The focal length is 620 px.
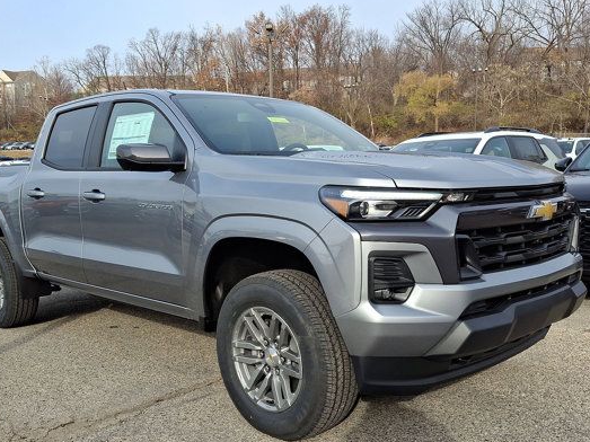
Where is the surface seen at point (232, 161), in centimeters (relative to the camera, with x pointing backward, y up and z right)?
(-340, 33, -34)

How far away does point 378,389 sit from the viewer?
109 inches

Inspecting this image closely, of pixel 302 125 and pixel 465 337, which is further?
pixel 302 125

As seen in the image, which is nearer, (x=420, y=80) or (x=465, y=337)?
(x=465, y=337)

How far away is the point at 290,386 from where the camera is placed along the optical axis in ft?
10.2

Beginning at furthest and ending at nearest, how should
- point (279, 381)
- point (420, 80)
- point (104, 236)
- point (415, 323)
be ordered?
point (420, 80) → point (104, 236) → point (279, 381) → point (415, 323)

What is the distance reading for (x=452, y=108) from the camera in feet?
181

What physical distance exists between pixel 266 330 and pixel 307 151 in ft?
3.68

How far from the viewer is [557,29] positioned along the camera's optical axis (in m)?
53.5

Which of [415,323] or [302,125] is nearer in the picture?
[415,323]

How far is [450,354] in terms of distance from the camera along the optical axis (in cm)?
270

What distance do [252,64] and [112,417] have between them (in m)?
63.9

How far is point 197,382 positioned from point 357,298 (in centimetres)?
172

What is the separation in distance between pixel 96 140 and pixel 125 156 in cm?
108

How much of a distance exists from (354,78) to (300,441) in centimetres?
6205

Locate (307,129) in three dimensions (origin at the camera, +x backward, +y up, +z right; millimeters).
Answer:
(-4187, 620, 83)

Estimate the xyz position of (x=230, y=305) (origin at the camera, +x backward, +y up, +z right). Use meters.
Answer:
(-3.23, -0.44, -0.34)

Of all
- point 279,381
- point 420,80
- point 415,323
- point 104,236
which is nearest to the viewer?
point 415,323

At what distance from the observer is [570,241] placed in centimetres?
352

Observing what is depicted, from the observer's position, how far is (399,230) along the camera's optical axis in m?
2.68

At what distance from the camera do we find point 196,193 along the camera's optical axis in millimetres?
3469

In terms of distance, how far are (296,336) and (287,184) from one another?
74 cm

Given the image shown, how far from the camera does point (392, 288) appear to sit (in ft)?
8.81
